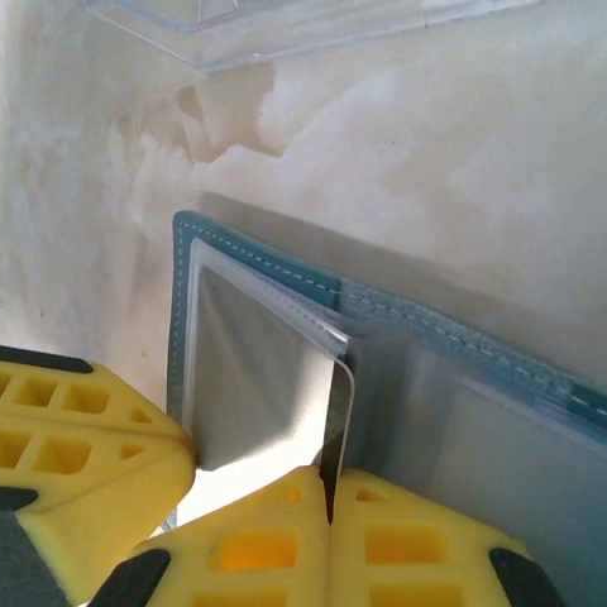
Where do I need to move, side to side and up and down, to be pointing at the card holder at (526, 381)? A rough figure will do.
3 cm right / 3 cm up.
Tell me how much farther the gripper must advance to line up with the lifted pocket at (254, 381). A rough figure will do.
3 cm.
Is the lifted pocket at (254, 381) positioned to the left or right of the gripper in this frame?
Left.
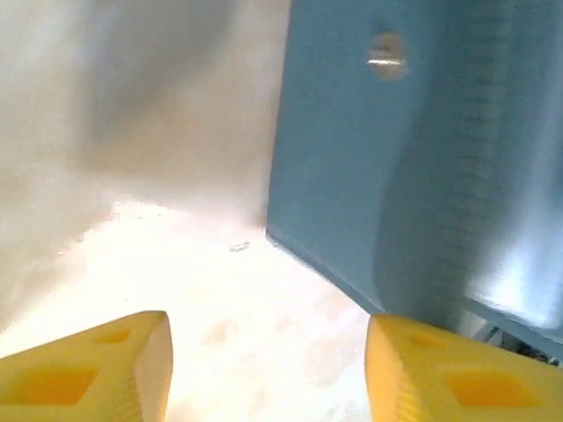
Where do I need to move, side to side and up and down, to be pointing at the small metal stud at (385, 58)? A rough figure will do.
2 cm right / 4 cm up.
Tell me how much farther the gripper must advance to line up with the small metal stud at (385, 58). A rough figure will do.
4 cm.
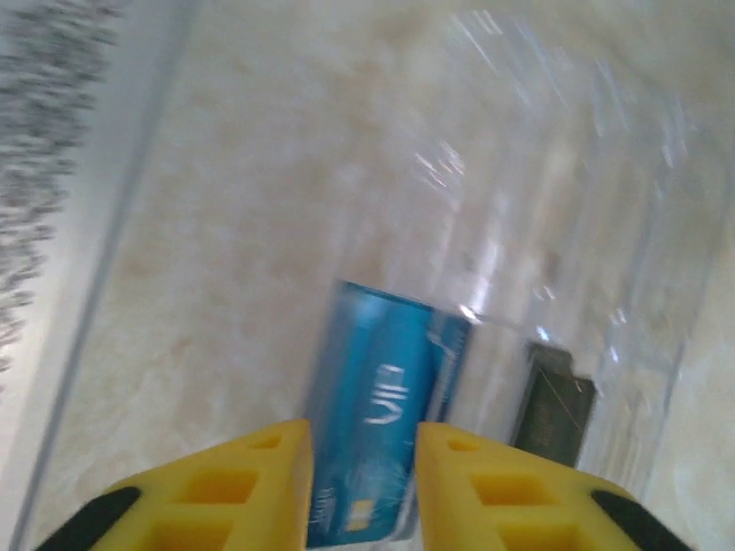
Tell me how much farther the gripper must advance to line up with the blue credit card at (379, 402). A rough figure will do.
5 cm.
